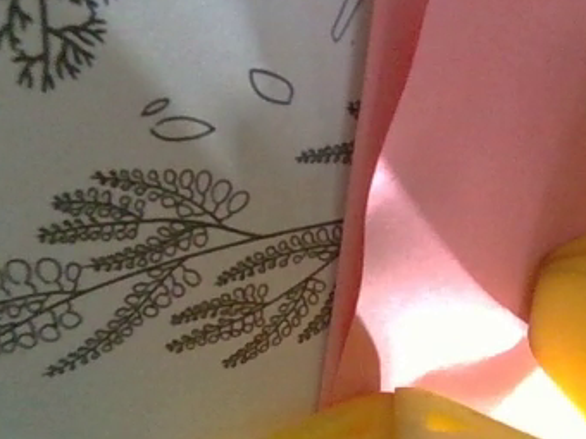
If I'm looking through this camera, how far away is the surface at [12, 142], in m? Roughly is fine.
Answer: 0.07 m
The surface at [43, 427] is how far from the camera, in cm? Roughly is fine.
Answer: 8 cm
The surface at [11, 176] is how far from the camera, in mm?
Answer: 66 mm
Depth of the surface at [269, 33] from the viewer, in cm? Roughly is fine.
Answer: 7 cm
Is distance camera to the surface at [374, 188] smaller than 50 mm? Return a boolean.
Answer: False
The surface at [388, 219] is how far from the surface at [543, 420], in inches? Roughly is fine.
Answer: 2 in
